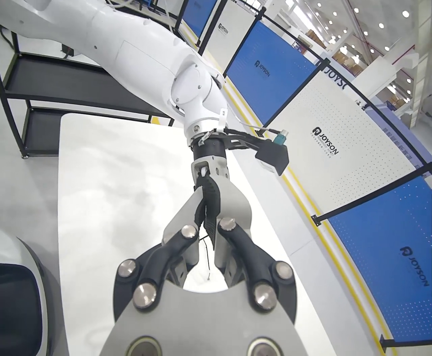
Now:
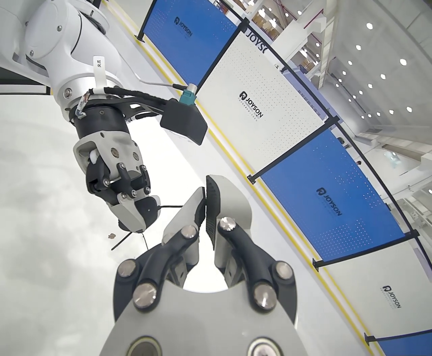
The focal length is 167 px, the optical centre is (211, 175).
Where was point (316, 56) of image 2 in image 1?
[407, 93]
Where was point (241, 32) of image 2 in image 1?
[320, 71]
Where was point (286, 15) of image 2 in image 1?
[371, 51]
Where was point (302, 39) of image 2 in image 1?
[390, 76]
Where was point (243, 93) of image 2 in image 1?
[317, 128]
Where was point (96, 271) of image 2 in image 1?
hidden
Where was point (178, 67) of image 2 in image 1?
[252, 103]
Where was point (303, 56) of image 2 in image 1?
[391, 92]
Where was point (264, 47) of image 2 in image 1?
[344, 83]
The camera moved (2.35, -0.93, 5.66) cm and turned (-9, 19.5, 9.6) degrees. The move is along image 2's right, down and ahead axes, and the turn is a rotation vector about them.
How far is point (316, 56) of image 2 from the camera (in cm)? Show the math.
In image 1: (407, 93)
Lens distortion: too large to triangulate
Estimated depth ≈ 405.7 cm
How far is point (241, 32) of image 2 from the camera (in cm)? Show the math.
In image 1: (320, 71)
Lens distortion: too large to triangulate
Estimated depth ≈ 129.9 cm
